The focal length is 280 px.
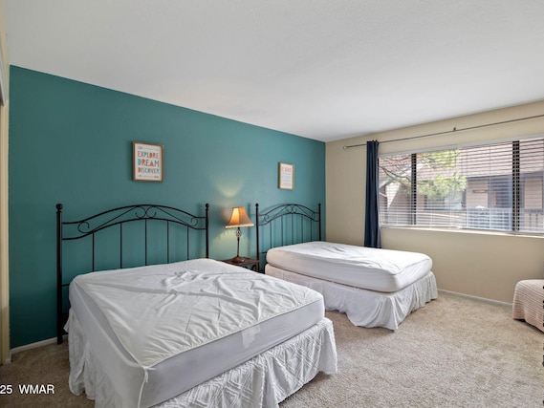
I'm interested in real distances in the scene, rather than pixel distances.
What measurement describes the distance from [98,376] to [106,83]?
2.52 m

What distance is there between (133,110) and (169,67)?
2.93ft

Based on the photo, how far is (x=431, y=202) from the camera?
3996 mm

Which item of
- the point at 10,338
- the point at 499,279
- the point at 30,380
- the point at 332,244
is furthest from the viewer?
the point at 332,244

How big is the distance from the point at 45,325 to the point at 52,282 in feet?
1.25

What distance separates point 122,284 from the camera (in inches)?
88.7

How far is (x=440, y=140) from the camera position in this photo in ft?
12.7

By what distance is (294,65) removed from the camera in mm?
2351

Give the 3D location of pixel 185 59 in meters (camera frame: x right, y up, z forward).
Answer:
(-0.70, 1.18, 2.30)

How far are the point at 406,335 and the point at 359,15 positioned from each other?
2732mm

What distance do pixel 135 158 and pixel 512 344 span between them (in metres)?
4.09

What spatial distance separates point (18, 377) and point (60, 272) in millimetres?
816

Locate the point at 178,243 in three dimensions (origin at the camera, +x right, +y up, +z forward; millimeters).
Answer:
(-1121, -473, 3397)

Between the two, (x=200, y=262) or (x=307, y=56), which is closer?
(x=307, y=56)

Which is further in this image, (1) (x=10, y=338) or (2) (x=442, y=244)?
(2) (x=442, y=244)

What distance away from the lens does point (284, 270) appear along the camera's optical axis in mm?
3797

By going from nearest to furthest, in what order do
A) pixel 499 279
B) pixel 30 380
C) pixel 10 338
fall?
pixel 30 380, pixel 10 338, pixel 499 279

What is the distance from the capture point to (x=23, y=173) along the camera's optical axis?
2481 mm

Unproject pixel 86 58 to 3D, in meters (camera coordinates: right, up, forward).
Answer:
(-1.49, 1.17, 2.31)

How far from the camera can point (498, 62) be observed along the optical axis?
7.29 feet

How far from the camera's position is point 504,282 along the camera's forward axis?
3.32m

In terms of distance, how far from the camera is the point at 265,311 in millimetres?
1772

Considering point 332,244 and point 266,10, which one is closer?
point 266,10
